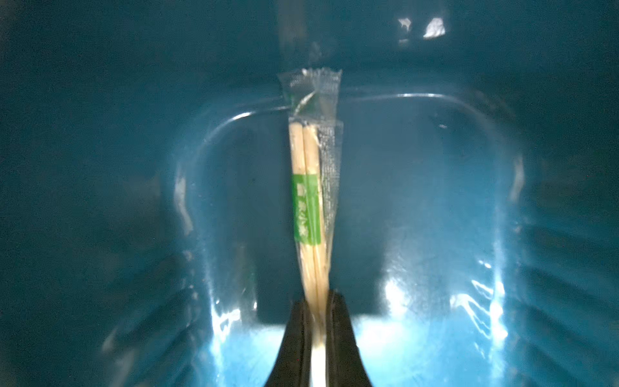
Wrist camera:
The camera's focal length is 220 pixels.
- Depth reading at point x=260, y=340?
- 4.0 inches.
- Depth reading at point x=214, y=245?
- 3.7 inches.
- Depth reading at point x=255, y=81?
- 3.1 inches.
